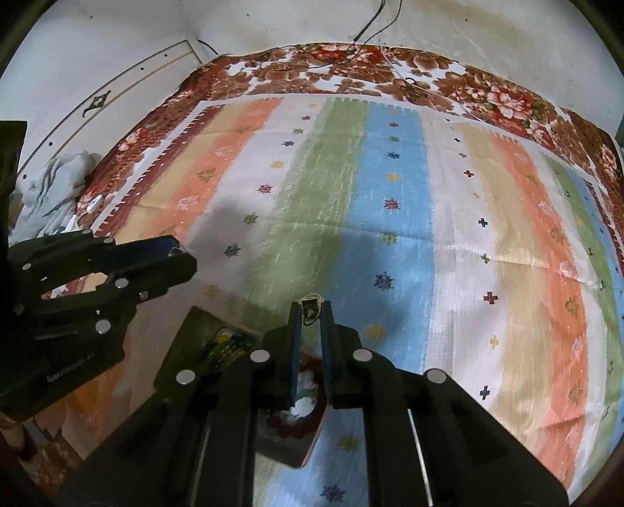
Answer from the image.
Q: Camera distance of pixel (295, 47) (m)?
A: 0.709 m
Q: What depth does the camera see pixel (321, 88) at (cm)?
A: 55.6 cm
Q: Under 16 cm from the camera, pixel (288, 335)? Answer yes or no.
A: yes
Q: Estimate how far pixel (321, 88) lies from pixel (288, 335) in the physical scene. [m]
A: 0.677 m
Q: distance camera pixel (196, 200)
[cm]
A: 35.9 cm
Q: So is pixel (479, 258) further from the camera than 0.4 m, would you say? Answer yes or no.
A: no
